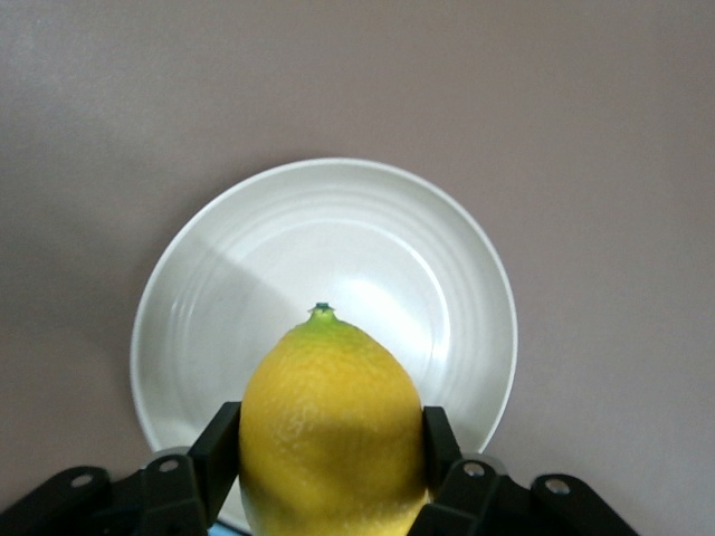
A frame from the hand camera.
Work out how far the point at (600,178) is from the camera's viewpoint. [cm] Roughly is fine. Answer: 28 cm.
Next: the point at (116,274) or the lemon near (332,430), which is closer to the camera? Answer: The lemon near (332,430).
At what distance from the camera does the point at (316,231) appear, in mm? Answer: 230 mm.
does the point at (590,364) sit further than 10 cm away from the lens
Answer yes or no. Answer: Yes.
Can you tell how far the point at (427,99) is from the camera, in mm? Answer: 247 mm.
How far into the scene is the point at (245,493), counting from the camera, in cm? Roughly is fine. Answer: 13 cm.
